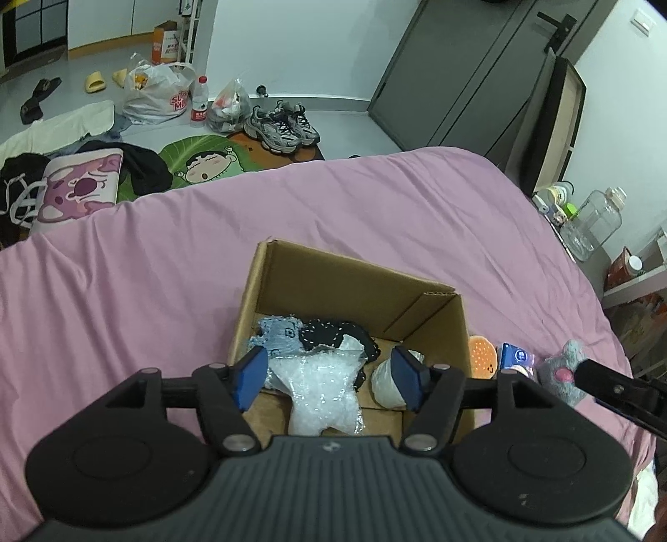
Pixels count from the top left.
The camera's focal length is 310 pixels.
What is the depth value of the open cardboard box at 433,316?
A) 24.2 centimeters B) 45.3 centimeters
A)
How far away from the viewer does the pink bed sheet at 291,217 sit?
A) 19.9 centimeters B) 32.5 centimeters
B)
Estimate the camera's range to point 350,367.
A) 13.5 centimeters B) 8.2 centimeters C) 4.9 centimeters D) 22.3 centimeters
D)
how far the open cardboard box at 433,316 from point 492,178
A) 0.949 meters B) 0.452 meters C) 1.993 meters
B)
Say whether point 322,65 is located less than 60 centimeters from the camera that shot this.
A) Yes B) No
B)
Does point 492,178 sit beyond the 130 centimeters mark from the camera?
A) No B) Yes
A)
